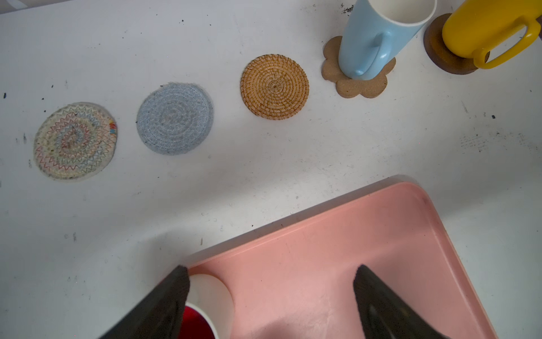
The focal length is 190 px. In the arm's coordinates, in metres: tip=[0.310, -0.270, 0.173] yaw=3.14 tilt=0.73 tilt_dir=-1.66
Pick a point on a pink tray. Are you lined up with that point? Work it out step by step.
Pink tray: at (286, 276)
Going straight down, the gripper lands at: (260, 240)
Error right in the picture ≈ 0.034 m
Error up in the picture ≈ -0.041 m
Picture right, in the arm's axes = (cos(yaw), sin(yaw)) = (cos(3.14), sin(3.14)) = (-1.000, 0.002)
Picture up, in the arm's axes = (-sin(yaw), cos(yaw)) = (-0.002, -1.000)
Move = error right × picture right + error up × picture up = 0.034 × (-1.000, 0.002) + (-0.041) × (-0.002, -1.000) = (-0.034, 0.041) m
Goal = tip + move = (0.310, -0.270) + (-0.034, 0.041) = (0.276, -0.229) m
Length of the move = √((-0.034)² + 0.041²) = 0.053 m
Lined up (within 0.02 m)? 0.053 ≥ 0.02, so no
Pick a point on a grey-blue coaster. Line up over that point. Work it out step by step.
Grey-blue coaster: at (174, 123)
Going straight down, the gripper lands at: (260, 240)
Error right in the picture ≈ -0.125 m
Error up in the picture ≈ 0.151 m
Picture right, in the arm's axes = (cos(yaw), sin(yaw)) = (cos(3.14), sin(3.14)) = (-1.000, 0.002)
Picture up, in the arm's axes = (-sin(yaw), cos(yaw)) = (-0.002, -1.000)
Move = error right × picture right + error up × picture up = -0.125 × (-1.000, 0.002) + 0.151 × (-0.002, -1.000) = (0.125, -0.151) m
Goal = tip + move = (0.310, -0.270) + (0.125, -0.151) = (0.435, -0.421) m
Length of the move = √(0.125² + (-0.151)²) = 0.196 m
Lined up before moving (within 0.02 m)? 0.196 ≥ 0.02, so no
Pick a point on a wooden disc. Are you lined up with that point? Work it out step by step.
Wooden disc: at (273, 79)
Going straight down, the gripper lands at: (260, 240)
Error right in the picture ≈ 0.020 m
Error up in the picture ≈ 0.223 m
Picture right, in the arm's axes = (cos(yaw), sin(yaw)) = (cos(3.14), sin(3.14)) = (-1.000, 0.002)
Picture up, in the arm's axes = (-sin(yaw), cos(yaw)) = (-0.002, -1.000)
Move = error right × picture right + error up × picture up = 0.020 × (-1.000, 0.002) + 0.223 × (-0.002, -1.000) = (-0.020, -0.223) m
Goal = tip + move = (0.310, -0.270) + (-0.020, -0.223) = (0.290, -0.493) m
Length of the move = √((-0.020)² + (-0.223)²) = 0.224 m
Lined up (within 0.02 m)? 0.224 ≥ 0.02, so no
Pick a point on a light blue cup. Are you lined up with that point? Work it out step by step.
Light blue cup: at (384, 23)
Going straight down, the gripper lands at: (260, 240)
Error right in the picture ≈ 0.130 m
Error up in the picture ≈ 0.216 m
Picture right, in the arm's axes = (cos(yaw), sin(yaw)) = (cos(3.14), sin(3.14)) = (-1.000, 0.002)
Picture up, in the arm's axes = (-sin(yaw), cos(yaw)) = (-0.002, -1.000)
Move = error right × picture right + error up × picture up = 0.130 × (-1.000, 0.002) + 0.216 × (-0.002, -1.000) = (-0.130, -0.216) m
Goal = tip + move = (0.310, -0.270) + (-0.130, -0.216) = (0.180, -0.486) m
Length of the move = √((-0.130)² + (-0.216)²) = 0.252 m
Lined up (within 0.02 m)? 0.252 ≥ 0.02, so no
